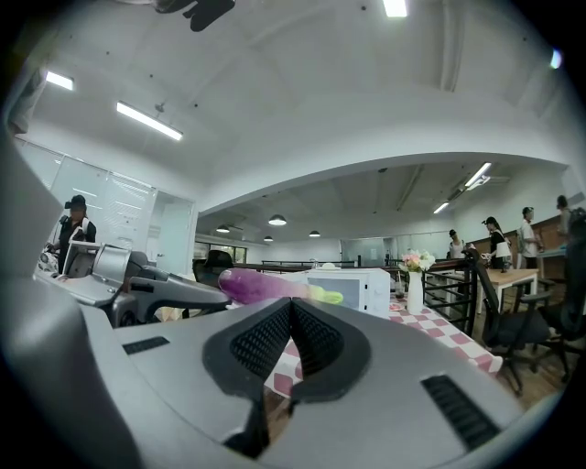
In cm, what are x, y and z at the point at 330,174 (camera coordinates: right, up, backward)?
(44.9, 74.2, -166.9)

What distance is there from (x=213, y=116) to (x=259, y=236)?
4777 mm

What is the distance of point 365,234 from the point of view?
16.407ft

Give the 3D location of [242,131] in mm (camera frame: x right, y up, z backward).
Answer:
(-1050, 2001, -2288)

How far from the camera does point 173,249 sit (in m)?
2.53

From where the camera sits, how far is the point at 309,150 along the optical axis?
179.6cm

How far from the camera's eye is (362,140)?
1.45 metres

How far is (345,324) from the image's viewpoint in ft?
0.22

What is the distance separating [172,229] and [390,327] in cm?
379.2

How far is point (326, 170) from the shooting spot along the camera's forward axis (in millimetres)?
1613

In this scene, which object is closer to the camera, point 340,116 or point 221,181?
point 340,116

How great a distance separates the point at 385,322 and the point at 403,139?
204.2 cm

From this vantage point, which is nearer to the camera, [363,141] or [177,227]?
[363,141]

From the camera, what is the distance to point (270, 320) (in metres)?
0.08

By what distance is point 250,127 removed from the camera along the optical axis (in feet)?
7.30

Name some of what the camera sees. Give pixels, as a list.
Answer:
- eggplant (261, 286)

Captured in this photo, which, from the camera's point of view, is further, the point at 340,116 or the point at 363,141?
the point at 340,116

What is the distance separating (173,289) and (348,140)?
207.1 centimetres
